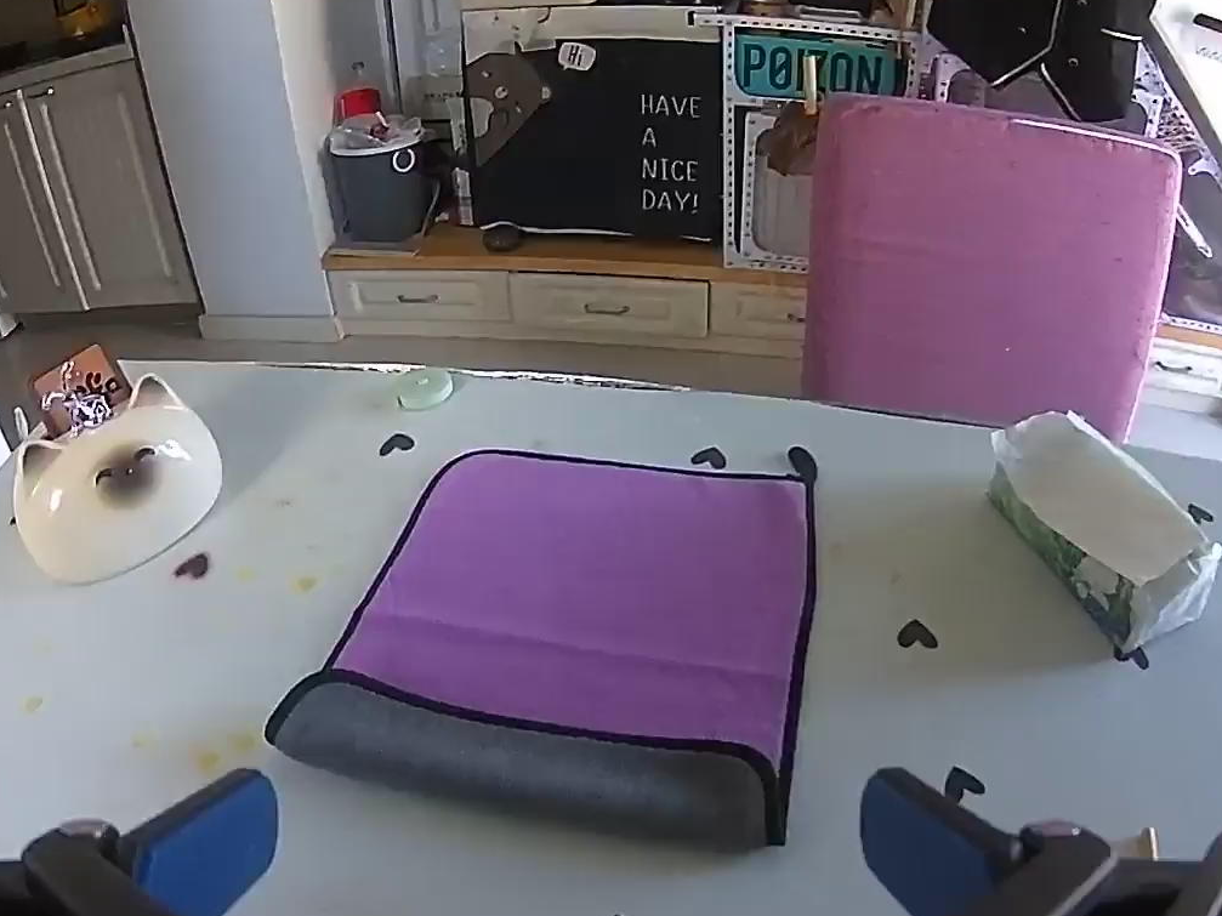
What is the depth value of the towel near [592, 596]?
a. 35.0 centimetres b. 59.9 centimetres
b
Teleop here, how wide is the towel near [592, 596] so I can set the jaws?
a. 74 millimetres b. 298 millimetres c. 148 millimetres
b
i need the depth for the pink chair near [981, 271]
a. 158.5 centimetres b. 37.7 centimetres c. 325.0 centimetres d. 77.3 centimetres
a
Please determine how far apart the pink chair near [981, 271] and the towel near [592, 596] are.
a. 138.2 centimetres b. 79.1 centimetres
a
